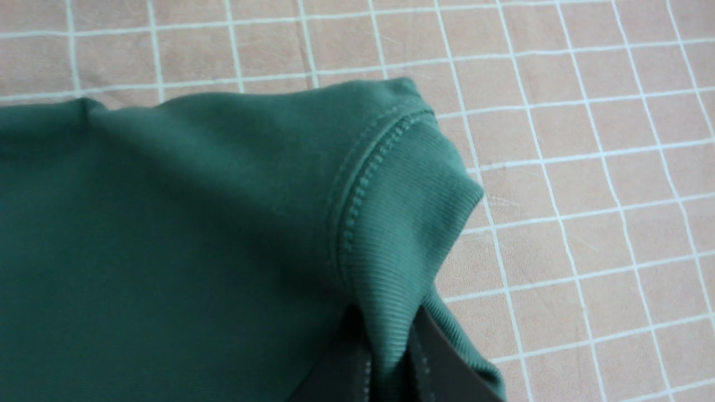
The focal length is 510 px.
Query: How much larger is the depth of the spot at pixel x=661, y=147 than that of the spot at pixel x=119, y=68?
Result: 5.9 centimetres.
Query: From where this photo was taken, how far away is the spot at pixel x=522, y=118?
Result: 36.0 centimetres.
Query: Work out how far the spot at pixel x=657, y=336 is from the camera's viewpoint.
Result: 34.1 centimetres.
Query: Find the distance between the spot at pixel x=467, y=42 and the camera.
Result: 36.6 centimetres.
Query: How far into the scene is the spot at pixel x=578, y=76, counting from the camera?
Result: 37.6 centimetres.
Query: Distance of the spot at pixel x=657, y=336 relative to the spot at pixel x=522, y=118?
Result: 17.3 centimetres.
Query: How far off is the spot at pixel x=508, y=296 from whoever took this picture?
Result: 32.9 centimetres.
